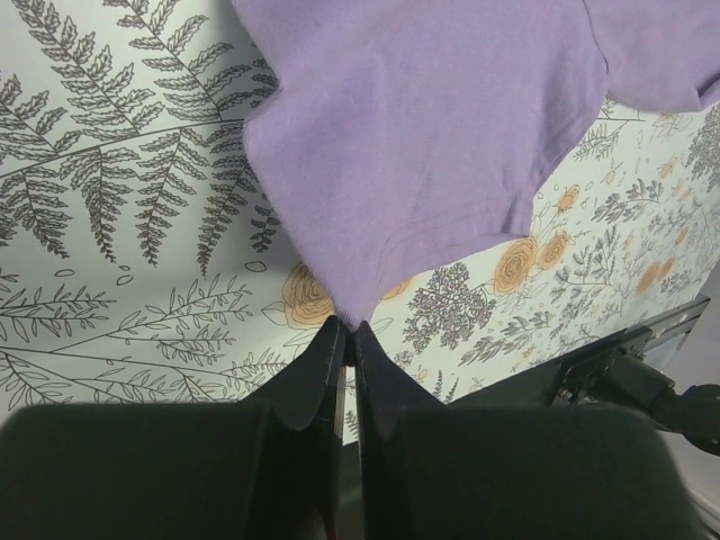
Operator: How far is it from the spot at pixel (587,322) over to the spot at pixel (297,141) in centimeters?
Robot: Best guess: 36.4 centimetres.
Operator: depth from camera for the spot at pixel (297,141)
(in centimeters)
Robot: Estimated at 14.5 centimetres.
Operator: Where along the depth axis is the spot at pixel (550,336), counting from the camera in centimeters?
Robot: 37.2 centimetres, roughly.
Operator: which is nearer, the spot at pixel (30,80) or the spot at pixel (127,291)
Robot: It's the spot at pixel (30,80).
